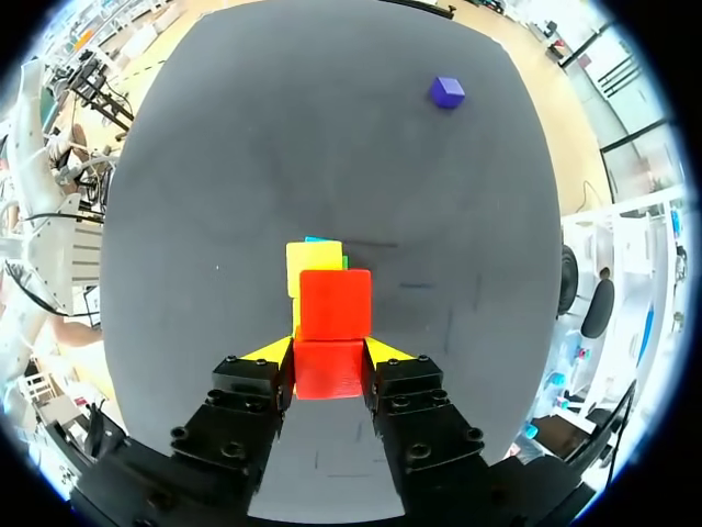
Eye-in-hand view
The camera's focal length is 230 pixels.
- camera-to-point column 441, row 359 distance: 211 mm
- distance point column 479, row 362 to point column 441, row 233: 160 mm
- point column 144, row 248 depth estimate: 209 mm
